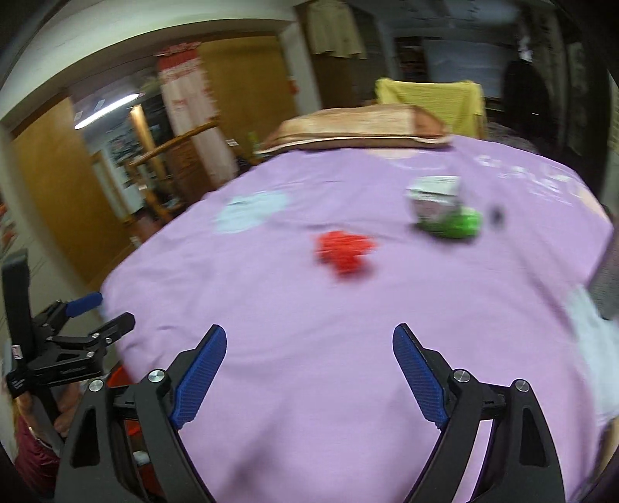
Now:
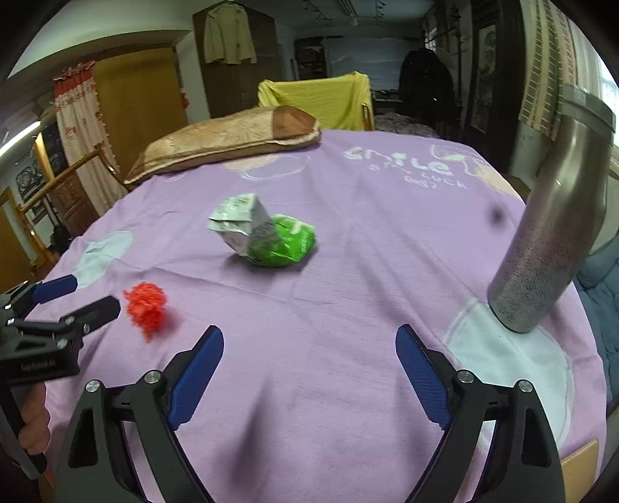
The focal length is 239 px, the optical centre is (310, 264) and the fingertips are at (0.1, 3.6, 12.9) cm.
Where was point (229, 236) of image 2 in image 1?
[428, 206]
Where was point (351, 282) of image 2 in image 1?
[506, 257]
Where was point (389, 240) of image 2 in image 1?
[527, 234]
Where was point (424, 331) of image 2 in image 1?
[556, 298]
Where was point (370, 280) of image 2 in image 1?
[520, 259]
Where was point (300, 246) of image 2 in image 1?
[473, 225]
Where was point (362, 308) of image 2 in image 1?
[516, 276]
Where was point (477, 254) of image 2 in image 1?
[580, 257]
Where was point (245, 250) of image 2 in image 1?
[438, 219]
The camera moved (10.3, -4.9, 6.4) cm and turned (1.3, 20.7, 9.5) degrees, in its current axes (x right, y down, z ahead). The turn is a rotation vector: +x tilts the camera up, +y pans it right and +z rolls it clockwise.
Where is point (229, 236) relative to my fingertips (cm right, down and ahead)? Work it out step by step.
Match in image 1: (428, 206)
Lens distortion: too large to triangulate
Depth by eye ≈ 21.3 cm
Right of the camera ≈ -7.6 cm
Down from the camera ≈ -2.6 cm
From the fingertips = (right, down, depth) - fingertips = (-7.6, -2.6, 21.3) - (0.1, 3.6, 12.9) = (-7.7, -6.2, 8.4) cm
Would closing now pinch that exact spot? no
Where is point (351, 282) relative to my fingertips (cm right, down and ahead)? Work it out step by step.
Match in image 1: (506, 257)
Lens distortion: too large to triangulate
Depth by eye ≈ 21.2 cm
Right of the camera = (x - centre x) · depth / focal length = (351 - 310) · 21.2 / 239 = 3.6 cm
Down from the camera = (y - centre y) · depth / focal length = (282 - 264) · 21.2 / 239 = 1.6 cm
From the fingertips = (right, down, depth) - fingertips = (3.6, 1.6, 21.2) - (0.1, 3.6, 12.9) = (3.5, -2.0, 8.3) cm
Would closing now pinch that exact spot? no
